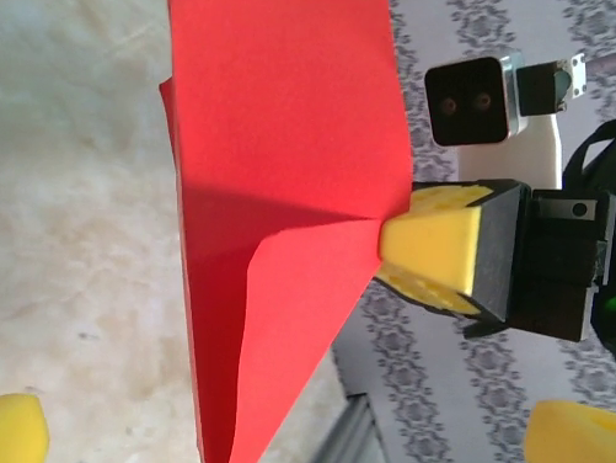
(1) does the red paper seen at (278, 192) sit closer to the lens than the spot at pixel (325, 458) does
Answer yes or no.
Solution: Yes
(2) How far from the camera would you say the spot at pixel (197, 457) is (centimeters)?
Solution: Around 37 centimeters
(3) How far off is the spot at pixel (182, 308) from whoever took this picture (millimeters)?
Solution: Around 417 millimeters
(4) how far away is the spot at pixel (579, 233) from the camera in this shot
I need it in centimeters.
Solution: Around 20 centimeters
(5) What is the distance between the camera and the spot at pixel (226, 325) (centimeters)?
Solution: Around 14 centimeters
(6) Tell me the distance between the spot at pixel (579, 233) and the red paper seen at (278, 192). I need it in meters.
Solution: Around 0.13 meters
